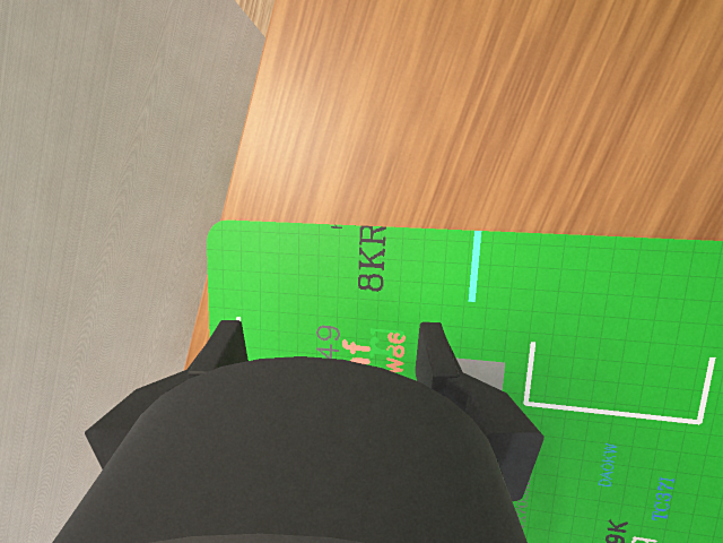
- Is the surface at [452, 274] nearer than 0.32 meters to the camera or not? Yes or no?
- Yes
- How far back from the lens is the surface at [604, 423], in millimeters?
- It's 207 millimeters away.
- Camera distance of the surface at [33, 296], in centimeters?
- I'd say 46.2 centimeters.
